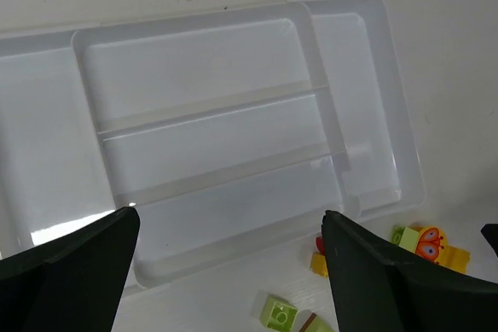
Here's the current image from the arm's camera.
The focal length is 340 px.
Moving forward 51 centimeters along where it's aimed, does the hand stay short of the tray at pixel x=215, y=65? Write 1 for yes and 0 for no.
0

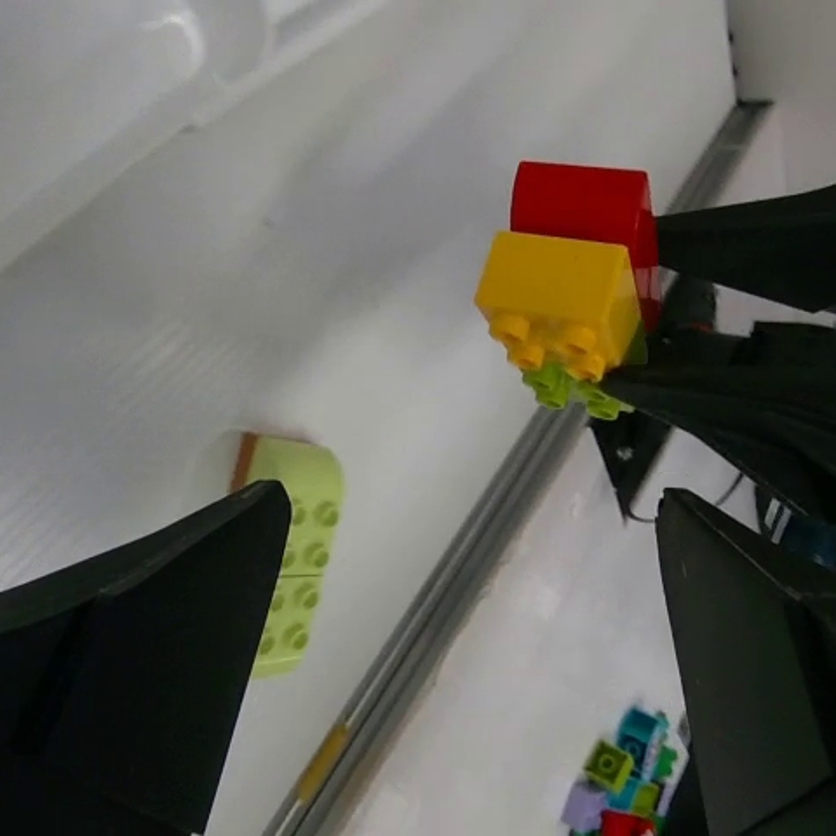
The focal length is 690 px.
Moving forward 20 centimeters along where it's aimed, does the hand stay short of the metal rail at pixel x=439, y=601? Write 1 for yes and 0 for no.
0

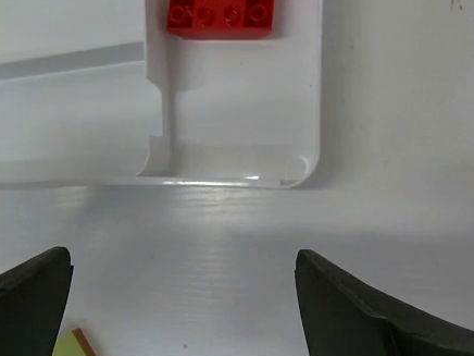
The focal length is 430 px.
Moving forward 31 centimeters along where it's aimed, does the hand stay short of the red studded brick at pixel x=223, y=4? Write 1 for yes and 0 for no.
0

